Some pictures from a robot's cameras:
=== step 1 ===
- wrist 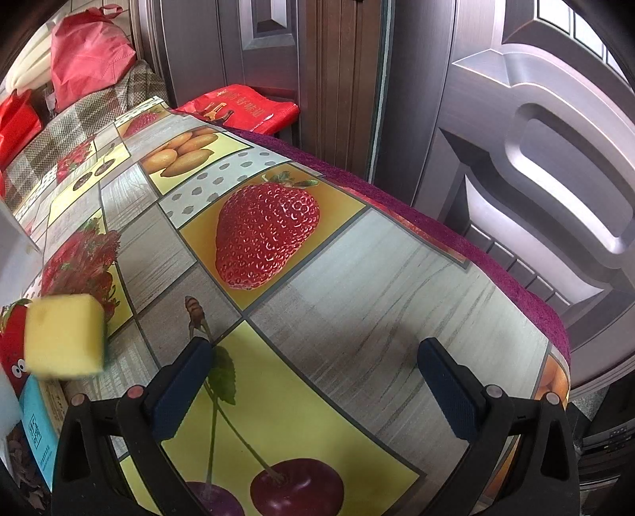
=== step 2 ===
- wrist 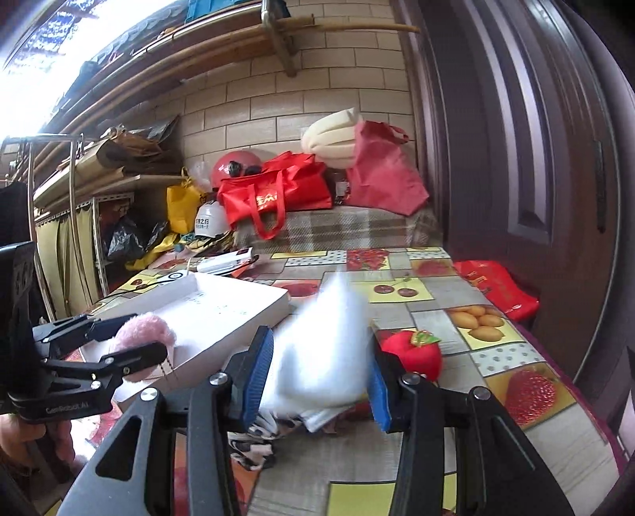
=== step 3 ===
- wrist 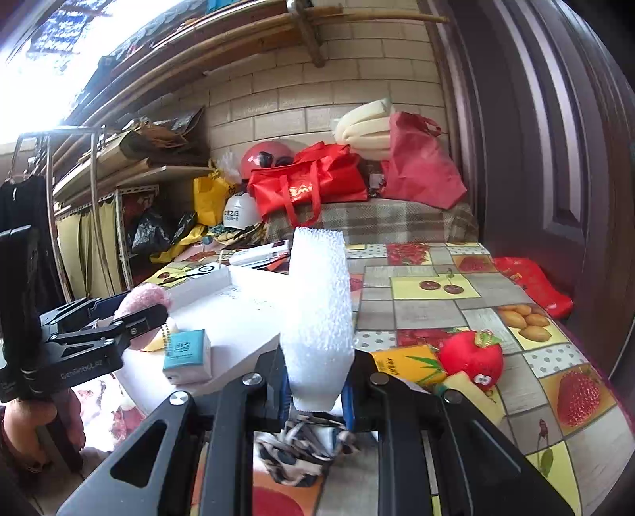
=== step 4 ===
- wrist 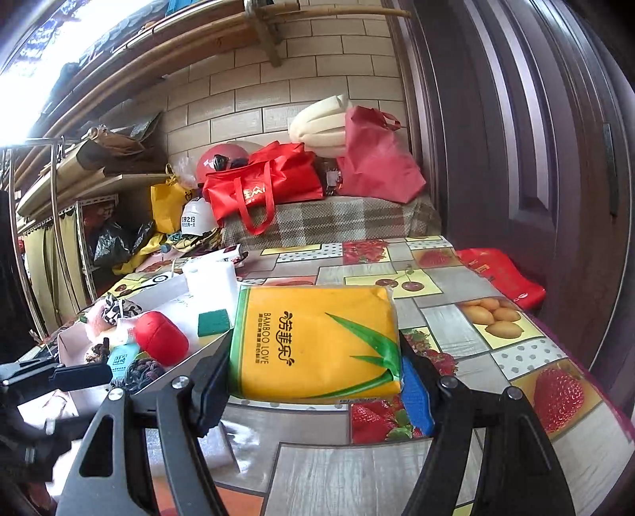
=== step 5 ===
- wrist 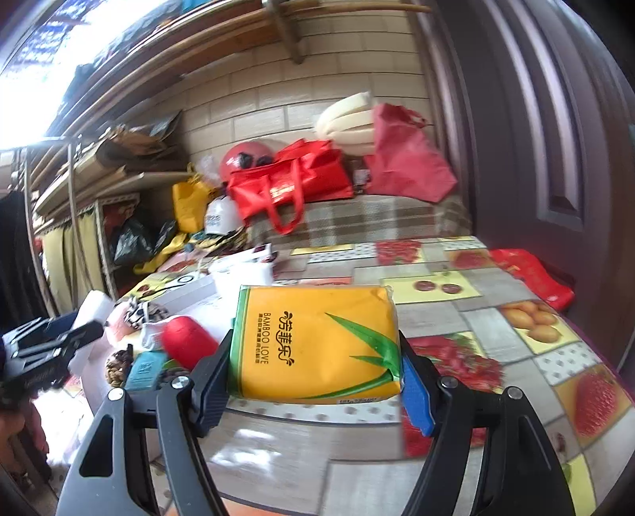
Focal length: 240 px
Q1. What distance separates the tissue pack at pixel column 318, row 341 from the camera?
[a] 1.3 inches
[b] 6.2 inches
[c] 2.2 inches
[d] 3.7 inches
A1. d

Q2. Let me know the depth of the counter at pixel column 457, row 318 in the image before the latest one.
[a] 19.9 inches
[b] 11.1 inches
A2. b

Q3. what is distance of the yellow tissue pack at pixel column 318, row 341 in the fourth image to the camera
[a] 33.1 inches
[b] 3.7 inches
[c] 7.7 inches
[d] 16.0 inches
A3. b

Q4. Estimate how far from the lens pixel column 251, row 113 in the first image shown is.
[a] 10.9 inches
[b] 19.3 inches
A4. b

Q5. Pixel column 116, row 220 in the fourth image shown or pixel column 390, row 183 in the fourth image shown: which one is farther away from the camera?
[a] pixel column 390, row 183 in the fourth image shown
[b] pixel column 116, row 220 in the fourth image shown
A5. b

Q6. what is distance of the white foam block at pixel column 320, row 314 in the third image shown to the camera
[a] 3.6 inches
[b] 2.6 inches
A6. b

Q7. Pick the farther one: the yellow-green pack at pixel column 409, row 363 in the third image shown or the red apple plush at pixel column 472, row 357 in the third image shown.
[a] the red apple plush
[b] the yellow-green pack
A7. b

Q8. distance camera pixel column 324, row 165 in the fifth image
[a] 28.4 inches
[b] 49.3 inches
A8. a

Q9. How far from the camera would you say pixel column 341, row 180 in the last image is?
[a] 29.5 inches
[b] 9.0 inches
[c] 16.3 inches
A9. a

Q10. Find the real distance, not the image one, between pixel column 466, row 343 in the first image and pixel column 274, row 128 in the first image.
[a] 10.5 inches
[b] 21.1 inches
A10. b

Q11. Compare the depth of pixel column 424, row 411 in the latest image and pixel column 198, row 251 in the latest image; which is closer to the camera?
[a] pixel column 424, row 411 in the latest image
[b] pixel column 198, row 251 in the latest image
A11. a

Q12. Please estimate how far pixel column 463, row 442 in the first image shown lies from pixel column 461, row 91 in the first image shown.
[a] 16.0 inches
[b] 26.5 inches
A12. a

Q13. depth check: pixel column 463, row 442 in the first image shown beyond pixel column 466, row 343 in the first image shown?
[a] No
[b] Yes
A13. a

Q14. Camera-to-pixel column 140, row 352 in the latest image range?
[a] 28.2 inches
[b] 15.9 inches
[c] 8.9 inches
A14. c

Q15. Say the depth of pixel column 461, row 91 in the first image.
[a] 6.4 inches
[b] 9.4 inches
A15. b

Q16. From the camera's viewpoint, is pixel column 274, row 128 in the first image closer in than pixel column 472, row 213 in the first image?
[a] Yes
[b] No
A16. b

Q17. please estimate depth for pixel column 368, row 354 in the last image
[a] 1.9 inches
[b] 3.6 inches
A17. b

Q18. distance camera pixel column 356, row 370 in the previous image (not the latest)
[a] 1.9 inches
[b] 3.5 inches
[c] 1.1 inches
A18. b

